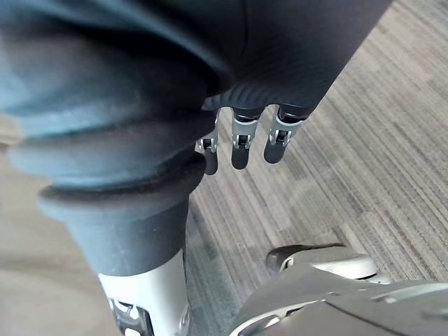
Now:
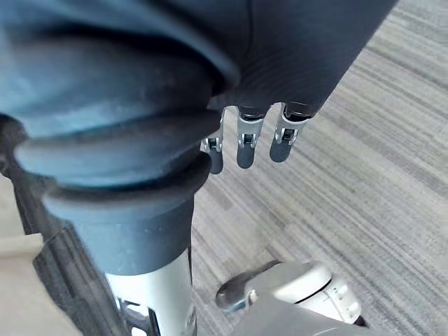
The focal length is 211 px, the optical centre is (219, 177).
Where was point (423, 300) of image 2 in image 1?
out of view
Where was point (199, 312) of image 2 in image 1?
[246, 268]
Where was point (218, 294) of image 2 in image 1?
[270, 255]
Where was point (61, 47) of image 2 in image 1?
on the gripper
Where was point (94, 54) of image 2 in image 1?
on the gripper
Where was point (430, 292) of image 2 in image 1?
out of view
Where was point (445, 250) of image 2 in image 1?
out of view
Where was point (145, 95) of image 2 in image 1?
on the gripper
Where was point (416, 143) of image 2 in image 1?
out of view
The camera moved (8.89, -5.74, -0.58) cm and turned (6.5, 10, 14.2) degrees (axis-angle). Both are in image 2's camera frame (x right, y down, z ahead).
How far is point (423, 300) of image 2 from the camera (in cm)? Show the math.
Match in image 1: out of view, so can't triangulate
Estimated depth: about 42.7 cm
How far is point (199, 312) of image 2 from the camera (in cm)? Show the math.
Match in image 1: (246, 268)
Lens distortion: small
Corrected for the turn = (246, 268) rotated by (-6.5, -10, -14.2) degrees = (235, 291)
Shift in x = 235 - 199 = 36 px
Pixels from centre = 235 - 219 = 16 px
Depth = (focal length * move right - pixels from centre * move ahead) / shift = (211 * 8.89 - 16 * (-0.58)) / 36 = (1875.79 - (-9.28)) / 36 = 1885.07 / 36 = 52.4 cm
